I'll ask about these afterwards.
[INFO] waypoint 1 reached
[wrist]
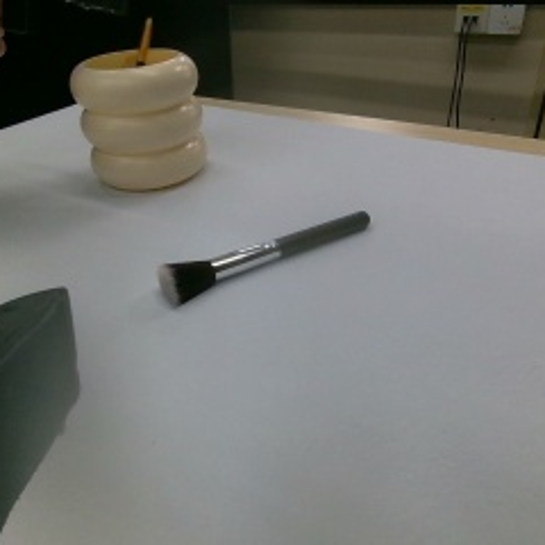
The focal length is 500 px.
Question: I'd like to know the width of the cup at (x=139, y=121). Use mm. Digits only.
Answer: 96

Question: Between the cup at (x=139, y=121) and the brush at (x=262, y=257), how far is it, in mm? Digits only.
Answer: 163

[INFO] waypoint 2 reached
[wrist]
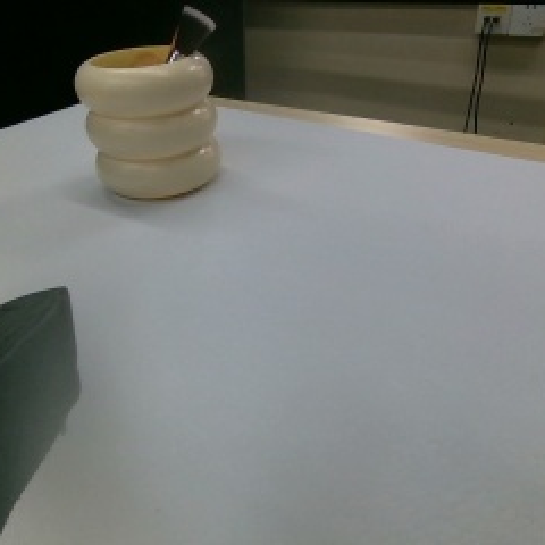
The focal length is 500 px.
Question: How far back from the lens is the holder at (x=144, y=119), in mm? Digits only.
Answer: 350

